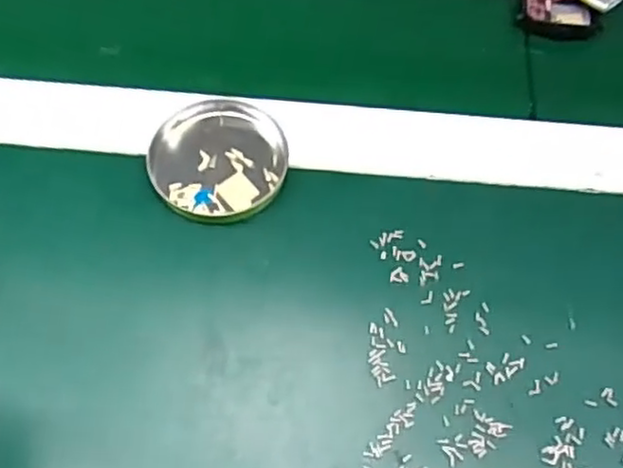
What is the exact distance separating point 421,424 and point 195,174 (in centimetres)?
15.7

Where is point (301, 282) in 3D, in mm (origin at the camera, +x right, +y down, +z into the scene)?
(-5, 22, 317)

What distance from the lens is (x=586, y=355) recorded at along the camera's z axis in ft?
1.00

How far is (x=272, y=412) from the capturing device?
0.951 ft

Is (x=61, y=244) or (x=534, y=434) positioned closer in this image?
(x=534, y=434)

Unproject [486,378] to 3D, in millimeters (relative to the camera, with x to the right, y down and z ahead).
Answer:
(74, 61, 298)

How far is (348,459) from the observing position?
282 mm

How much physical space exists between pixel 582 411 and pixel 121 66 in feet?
1.16

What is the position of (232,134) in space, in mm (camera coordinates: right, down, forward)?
(-40, -50, 352)

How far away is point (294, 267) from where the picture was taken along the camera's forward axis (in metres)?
0.32

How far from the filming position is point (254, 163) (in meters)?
0.35

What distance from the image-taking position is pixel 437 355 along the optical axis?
11.88 inches

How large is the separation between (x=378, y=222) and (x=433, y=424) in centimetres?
9.6

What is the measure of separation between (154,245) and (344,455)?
12.9 centimetres

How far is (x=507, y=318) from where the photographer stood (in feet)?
1.02

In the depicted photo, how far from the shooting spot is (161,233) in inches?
12.92

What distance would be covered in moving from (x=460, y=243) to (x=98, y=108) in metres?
0.20

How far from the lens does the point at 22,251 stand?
324 millimetres

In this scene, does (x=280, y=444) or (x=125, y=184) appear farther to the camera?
(x=125, y=184)

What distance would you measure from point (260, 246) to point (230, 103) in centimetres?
8.0
